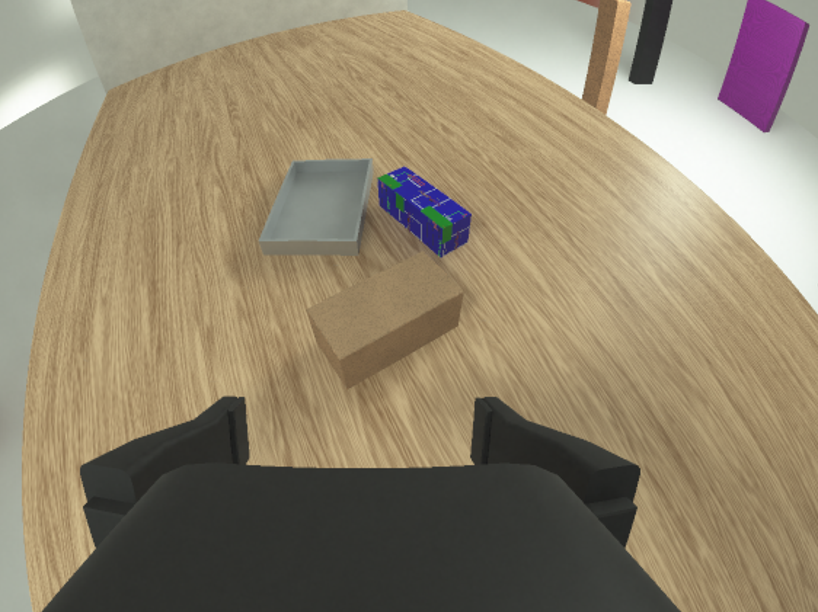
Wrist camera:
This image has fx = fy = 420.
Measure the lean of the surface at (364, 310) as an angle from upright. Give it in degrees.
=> 90
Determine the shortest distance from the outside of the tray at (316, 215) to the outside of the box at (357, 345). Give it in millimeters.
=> 75
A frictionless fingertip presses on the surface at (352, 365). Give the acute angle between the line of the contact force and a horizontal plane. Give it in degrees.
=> 0
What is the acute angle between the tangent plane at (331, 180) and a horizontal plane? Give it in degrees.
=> 0
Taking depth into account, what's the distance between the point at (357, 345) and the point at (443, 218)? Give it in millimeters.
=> 175
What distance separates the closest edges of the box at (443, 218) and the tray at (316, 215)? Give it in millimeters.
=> 15
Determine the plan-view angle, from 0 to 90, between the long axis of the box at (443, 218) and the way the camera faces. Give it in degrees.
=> 38
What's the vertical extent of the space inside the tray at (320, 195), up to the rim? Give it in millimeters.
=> 18
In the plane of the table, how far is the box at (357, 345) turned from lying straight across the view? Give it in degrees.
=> 34
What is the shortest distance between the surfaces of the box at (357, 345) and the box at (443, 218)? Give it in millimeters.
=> 45
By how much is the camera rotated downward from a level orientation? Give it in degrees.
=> 52
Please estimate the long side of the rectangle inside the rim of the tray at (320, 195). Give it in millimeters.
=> 155
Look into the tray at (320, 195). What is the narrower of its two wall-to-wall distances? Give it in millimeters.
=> 103
